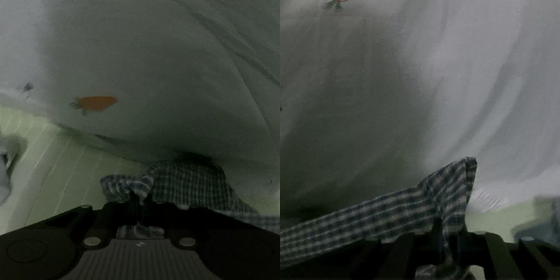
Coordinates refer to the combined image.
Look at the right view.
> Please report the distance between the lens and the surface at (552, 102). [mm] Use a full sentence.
The surface at (552, 102) lies at roughly 316 mm from the camera.
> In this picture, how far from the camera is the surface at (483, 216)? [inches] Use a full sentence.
Measured from the camera, the surface at (483, 216) is 14.5 in away.
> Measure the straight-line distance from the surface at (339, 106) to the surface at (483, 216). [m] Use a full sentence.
The distance from the surface at (339, 106) to the surface at (483, 216) is 0.300 m.
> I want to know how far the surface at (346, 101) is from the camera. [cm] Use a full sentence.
Looking through the camera, the surface at (346, 101) is about 28.6 cm away.
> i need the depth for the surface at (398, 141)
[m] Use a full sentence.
Along the camera's viewing axis, the surface at (398, 141) is 0.319 m out.
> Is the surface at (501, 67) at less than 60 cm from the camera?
yes
